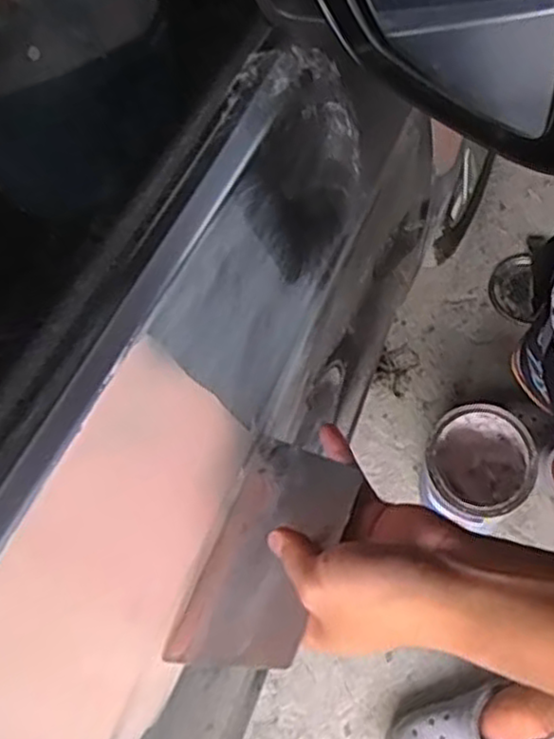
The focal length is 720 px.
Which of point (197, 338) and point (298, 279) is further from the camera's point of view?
point (298, 279)

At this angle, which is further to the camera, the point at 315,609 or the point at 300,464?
the point at 300,464

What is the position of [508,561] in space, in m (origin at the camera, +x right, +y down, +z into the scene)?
(0.116, 0.093, 0.367)

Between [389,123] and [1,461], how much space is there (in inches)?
16.22

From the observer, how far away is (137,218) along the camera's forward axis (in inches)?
15.54

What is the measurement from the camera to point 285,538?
1.466 feet

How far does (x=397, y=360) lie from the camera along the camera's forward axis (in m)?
1.385

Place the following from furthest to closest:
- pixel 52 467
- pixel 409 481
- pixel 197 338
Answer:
pixel 409 481, pixel 197 338, pixel 52 467

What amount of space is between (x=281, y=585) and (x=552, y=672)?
0.170m

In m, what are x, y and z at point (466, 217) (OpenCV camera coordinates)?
(0.391, -0.313, 1.425)

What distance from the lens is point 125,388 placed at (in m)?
0.392

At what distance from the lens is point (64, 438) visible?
1.213 ft

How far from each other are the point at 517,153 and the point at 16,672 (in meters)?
0.347

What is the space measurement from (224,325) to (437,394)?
0.978 metres

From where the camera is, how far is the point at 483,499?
1.190 metres

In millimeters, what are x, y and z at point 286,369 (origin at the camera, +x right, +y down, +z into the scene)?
(9, -2, 530)

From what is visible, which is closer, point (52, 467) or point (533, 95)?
point (52, 467)

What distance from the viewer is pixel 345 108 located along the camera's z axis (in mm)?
525

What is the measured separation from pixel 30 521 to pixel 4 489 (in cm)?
2.2

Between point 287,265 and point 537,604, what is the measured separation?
263 mm

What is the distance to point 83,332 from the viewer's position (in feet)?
1.229

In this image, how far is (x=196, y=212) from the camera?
41.7cm

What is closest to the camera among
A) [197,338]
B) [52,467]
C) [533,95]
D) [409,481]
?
[52,467]
